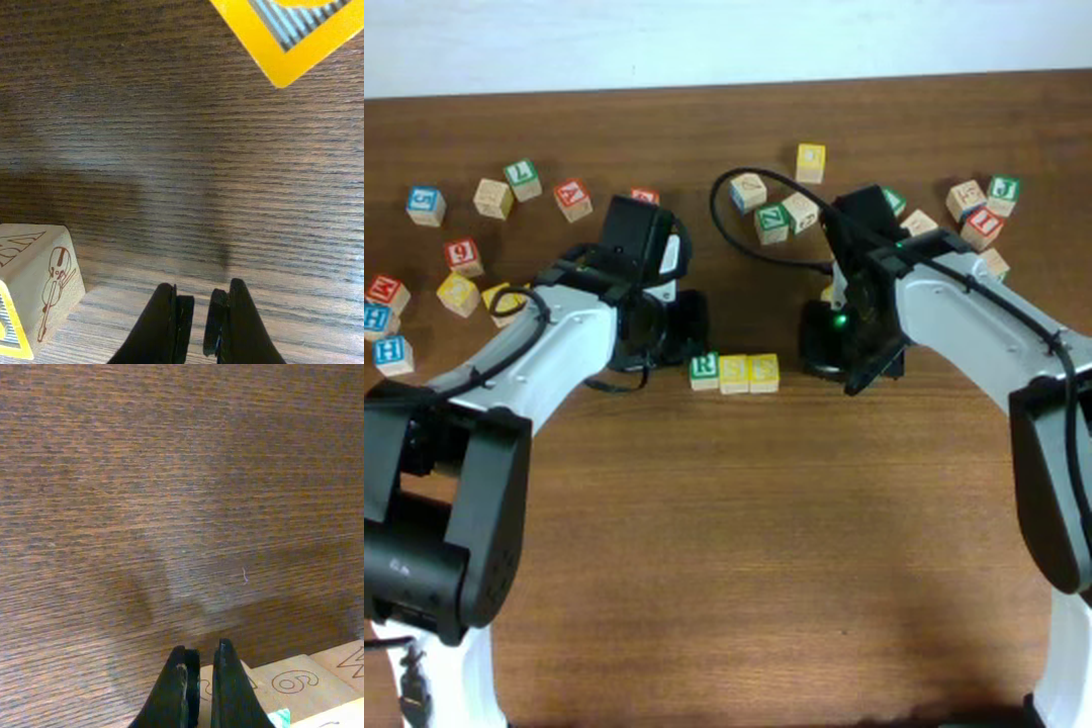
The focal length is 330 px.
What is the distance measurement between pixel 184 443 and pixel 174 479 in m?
0.012

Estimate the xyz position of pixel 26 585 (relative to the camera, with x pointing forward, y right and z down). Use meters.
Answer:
(0.097, -0.045, 0.012)

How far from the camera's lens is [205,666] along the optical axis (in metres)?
0.120

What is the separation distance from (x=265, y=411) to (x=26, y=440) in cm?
7.6

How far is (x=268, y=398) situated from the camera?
0.111 m

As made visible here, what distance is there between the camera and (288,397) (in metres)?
0.113

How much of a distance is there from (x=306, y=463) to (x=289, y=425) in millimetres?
15

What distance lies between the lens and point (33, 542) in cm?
9.6

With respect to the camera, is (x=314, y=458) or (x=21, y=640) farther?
(x=314, y=458)

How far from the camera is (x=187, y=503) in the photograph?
0.108 meters

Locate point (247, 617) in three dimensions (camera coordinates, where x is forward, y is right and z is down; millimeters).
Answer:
(123, 25, 27)

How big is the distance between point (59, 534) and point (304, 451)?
0.089 m

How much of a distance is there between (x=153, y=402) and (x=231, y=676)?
0.080m

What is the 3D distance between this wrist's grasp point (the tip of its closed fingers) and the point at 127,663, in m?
0.026

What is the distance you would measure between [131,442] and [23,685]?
0.266 feet

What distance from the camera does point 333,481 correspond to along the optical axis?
4.91 inches

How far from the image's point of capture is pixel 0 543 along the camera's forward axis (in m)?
0.093

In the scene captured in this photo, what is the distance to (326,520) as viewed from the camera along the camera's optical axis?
0.127 meters

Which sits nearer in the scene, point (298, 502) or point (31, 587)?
point (31, 587)

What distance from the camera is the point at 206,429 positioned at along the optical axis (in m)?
0.106

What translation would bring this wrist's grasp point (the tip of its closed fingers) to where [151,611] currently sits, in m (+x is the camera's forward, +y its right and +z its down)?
(0.015, -0.013, -0.012)

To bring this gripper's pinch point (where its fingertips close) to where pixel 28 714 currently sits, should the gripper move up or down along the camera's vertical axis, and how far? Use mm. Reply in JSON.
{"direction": "down", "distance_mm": 19}

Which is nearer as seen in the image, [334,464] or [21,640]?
[21,640]

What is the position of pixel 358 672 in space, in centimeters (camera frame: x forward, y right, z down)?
(12.1, 6.7, 4.8)

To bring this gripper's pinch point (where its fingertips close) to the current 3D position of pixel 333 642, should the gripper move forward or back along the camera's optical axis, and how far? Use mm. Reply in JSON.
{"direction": "forward", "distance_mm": 43}
